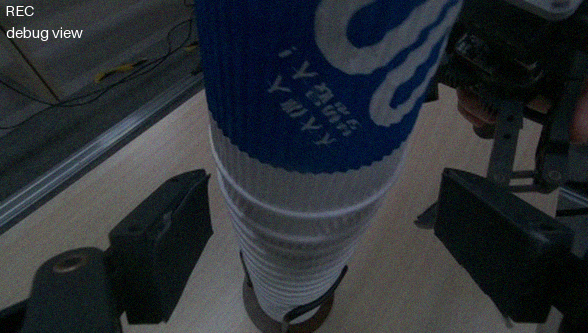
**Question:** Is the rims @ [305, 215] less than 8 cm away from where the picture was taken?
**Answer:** no

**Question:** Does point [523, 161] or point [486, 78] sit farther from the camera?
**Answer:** point [523, 161]

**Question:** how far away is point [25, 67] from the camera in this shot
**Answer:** 124.5 cm

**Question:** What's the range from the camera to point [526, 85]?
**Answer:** 16.1 cm

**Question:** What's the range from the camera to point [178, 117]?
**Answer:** 52.0 cm

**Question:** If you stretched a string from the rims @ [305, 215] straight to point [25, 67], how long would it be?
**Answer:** 165.7 cm

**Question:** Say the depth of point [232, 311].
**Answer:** 34.5 cm

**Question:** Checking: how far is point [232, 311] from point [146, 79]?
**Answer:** 150.8 cm

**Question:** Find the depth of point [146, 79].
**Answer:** 153.8 cm

